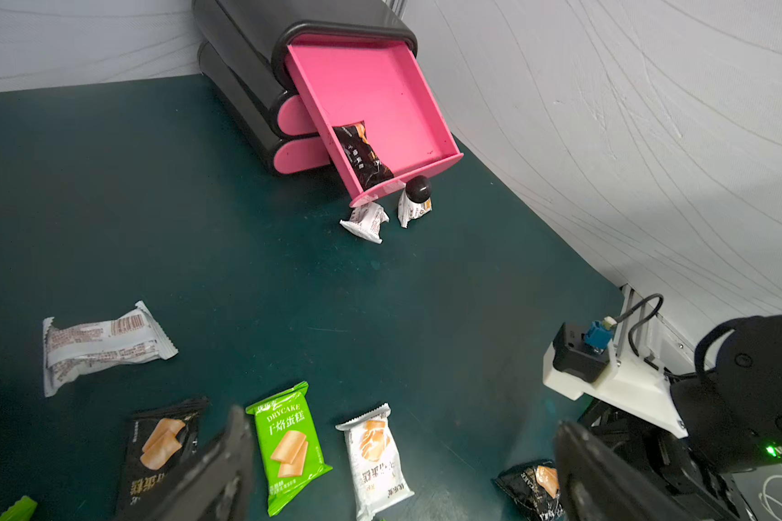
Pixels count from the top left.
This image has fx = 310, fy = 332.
Q1. How far to the side of the end effector does the black packet near [141, 478] lie?
A1. 18.3 centimeters to the left

Q2. Looking at the image, how far left or right of the fingertips is the green packet near [293, 457]?
A2. 9.2 centimeters to the left

Q3. Along the approach direction, how far is the black packet near [141, 478] past the fingertips?
A3. about 6.4 centimeters

